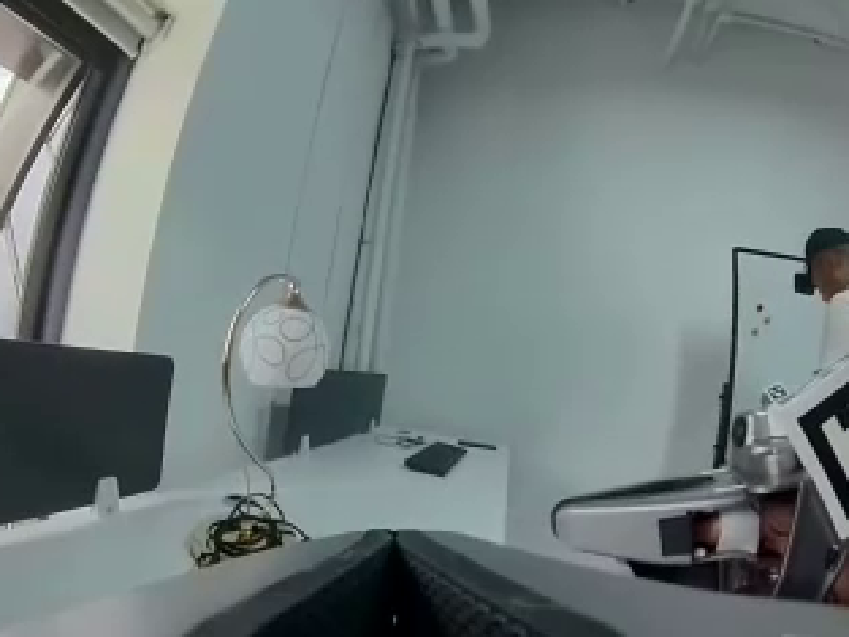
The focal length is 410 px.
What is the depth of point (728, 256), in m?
1.696
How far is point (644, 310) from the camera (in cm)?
177.5
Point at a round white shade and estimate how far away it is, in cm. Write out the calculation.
Pixel: (283, 348)
Opposite edges: (240, 345), (326, 345)
Apparent span = 326 - 240 = 86 px
Actual span: about 12.0 cm
Depth = focal length * actual span / apparent span = 410 * 12.0 / 86 = 57.2 cm
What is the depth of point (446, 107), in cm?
204.6
